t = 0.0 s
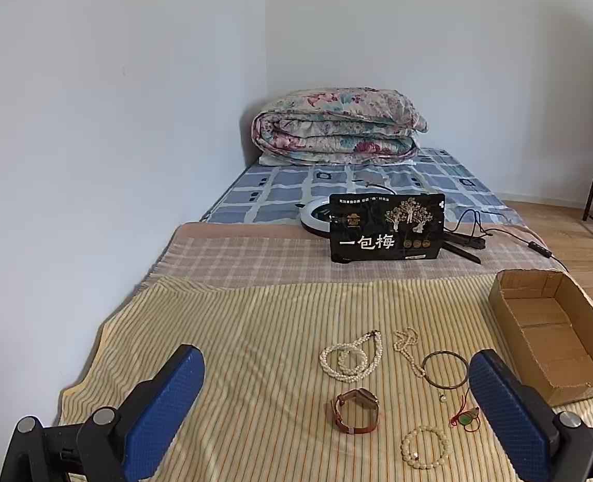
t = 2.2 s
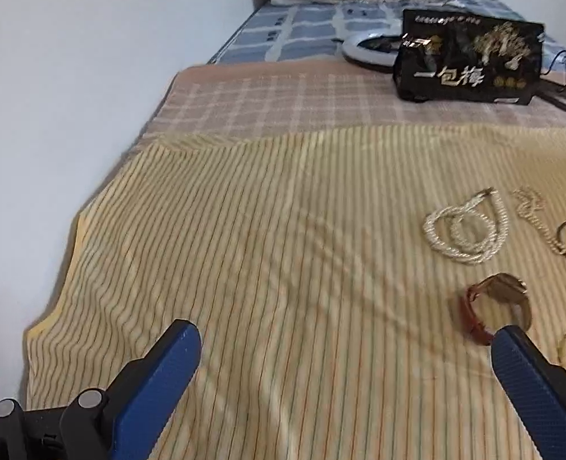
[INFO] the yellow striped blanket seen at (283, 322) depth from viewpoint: 0.275 m
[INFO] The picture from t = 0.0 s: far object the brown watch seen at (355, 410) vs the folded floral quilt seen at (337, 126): the folded floral quilt
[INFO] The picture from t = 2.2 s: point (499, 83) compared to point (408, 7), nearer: point (499, 83)
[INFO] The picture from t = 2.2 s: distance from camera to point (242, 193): 0.380 m
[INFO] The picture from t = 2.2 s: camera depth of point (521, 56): 0.394 m
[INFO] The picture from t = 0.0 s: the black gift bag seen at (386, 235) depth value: 0.623 m
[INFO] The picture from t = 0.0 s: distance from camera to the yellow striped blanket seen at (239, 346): 0.464 m
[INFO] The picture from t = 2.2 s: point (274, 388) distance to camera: 0.240 m
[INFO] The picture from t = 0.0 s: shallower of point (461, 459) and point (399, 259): point (461, 459)
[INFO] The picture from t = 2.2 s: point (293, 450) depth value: 0.208 m
